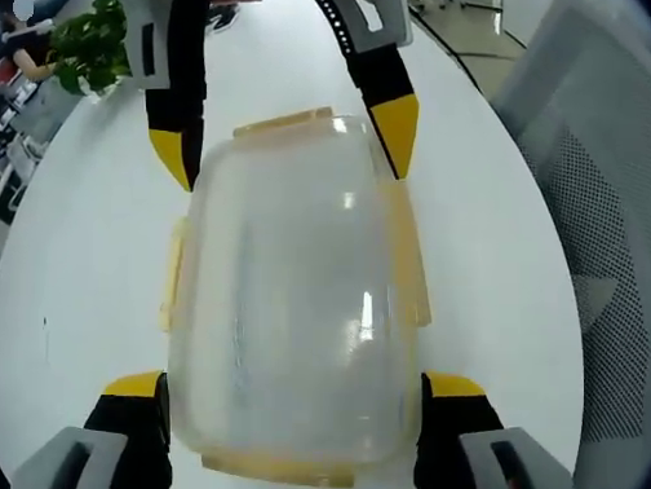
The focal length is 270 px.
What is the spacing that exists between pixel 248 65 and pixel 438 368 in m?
0.43

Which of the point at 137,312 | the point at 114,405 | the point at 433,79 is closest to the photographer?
the point at 114,405

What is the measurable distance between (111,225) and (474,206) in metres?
0.38

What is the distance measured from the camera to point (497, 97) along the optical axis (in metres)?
0.21

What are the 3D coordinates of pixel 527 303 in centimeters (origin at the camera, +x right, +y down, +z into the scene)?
(13.8, 3.9, 14.5)

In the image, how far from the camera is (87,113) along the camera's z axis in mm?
539

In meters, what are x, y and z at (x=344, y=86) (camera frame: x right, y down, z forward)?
(0.023, -0.174, 0.266)

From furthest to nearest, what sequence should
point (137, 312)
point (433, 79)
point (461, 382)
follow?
point (433, 79)
point (137, 312)
point (461, 382)

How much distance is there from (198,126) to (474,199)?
191 mm

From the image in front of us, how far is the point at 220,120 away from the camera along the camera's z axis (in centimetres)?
28.4

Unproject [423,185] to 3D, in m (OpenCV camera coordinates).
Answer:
(0.074, -0.044, 0.196)

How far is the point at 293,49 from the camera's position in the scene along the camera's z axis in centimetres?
33.2

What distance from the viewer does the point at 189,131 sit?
0.12 meters

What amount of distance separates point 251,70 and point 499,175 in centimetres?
34.5

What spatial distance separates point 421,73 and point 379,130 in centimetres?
22.3

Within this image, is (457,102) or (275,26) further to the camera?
(275,26)

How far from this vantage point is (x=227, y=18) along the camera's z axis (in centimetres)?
49.4

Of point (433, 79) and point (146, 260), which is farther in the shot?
point (433, 79)

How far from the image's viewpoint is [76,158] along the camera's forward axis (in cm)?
39.5

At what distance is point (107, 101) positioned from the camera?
498 millimetres

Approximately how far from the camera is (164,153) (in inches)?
4.95

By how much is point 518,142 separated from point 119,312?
1.409 feet

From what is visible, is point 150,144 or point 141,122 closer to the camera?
point 150,144
